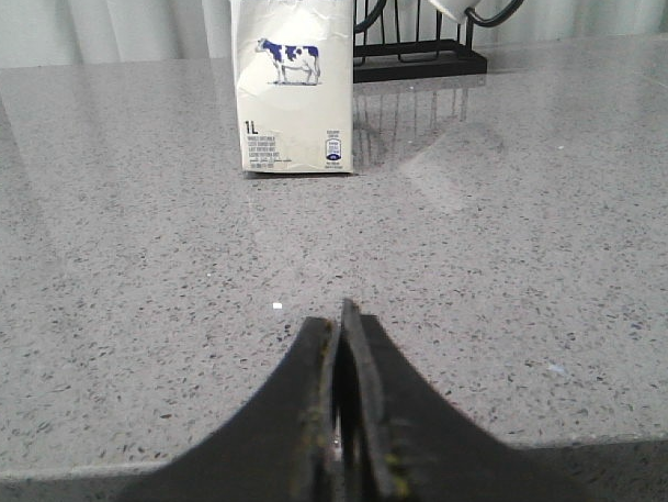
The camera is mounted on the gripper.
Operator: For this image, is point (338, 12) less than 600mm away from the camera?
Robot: Yes.
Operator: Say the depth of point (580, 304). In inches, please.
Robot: 9.0
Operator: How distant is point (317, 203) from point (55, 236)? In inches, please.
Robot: 5.8
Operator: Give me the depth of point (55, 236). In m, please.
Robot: 0.304
